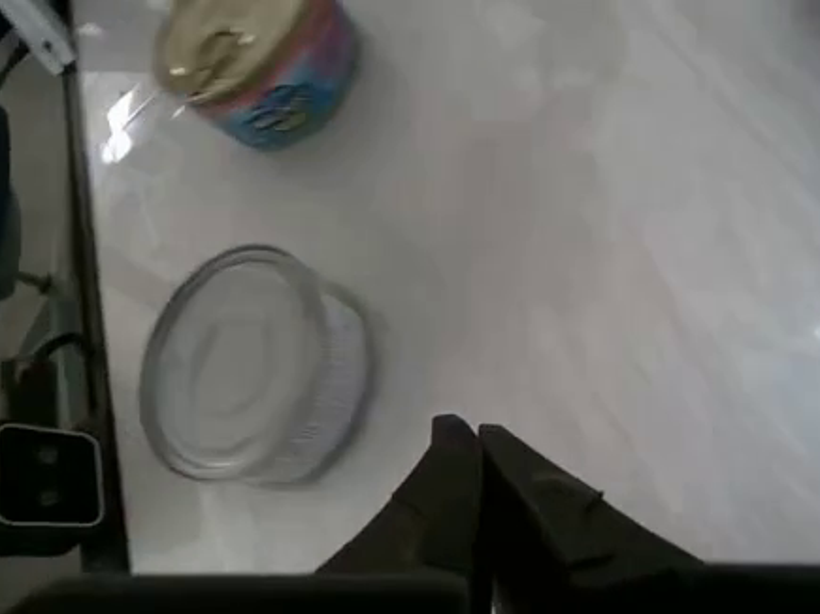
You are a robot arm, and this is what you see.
Give the vertical distance between the gripper's pointing direction and the can at pixel column 253, row 55 in the hand-mounted camera view. In centimeters, please. Digits only. Use signs: + is up.
7.8
Is the gripper to the left of the can at pixel column 253, row 55 in the image? Return a boolean.
false
Checking: how far is the lid at pixel column 232, row 360 from my camera right now? In centimeters, please. Digits only.
21.0
sideways move needed to align with the lid at pixel column 232, row 360? In centimeters, please. Digits only. Use signs: + is right.
-7.4
